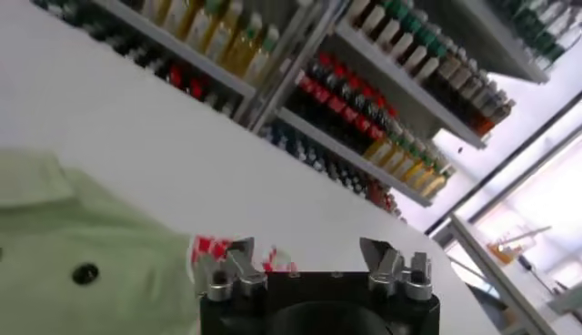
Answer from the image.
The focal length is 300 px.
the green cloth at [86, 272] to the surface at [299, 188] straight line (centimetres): 35.7
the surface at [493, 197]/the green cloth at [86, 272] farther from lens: surface at [493, 197]
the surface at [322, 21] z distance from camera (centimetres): 89.1
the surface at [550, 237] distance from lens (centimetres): 254.0
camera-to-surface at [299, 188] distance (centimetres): 52.9
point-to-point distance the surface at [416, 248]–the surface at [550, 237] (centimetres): 272.3
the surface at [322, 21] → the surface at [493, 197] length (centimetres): 211.5
